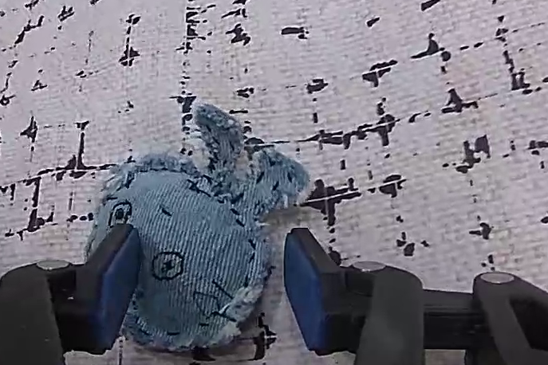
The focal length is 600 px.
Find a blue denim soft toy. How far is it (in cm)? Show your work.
Location: (203, 270)
Endpoints: (139, 343), (233, 119)
Size in pixels = √((233 − 139)² + (343 − 119)²) = 243 px
Physical size ≈ 6.6 cm
Distance = focal length × physical size / size in pixels = 600 × 6.6 / 243 = 16.3 cm
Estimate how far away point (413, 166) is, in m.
0.160
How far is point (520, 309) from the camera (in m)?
0.079
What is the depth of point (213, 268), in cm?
15.0
